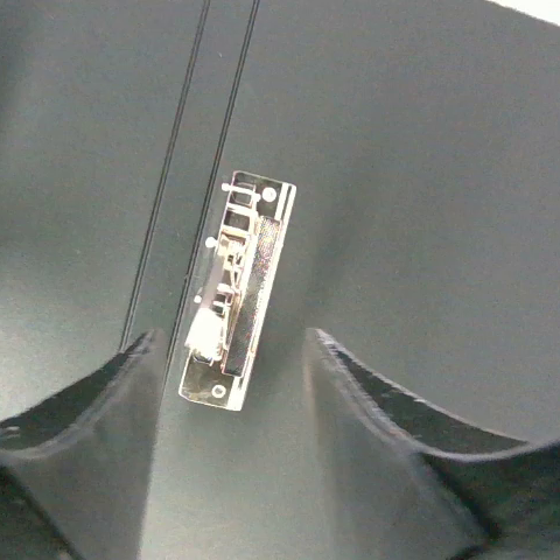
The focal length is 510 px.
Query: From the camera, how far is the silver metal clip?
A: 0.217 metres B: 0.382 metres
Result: A
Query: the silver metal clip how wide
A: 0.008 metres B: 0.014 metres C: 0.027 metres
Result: C
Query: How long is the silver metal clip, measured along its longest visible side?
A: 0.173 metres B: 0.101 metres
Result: B
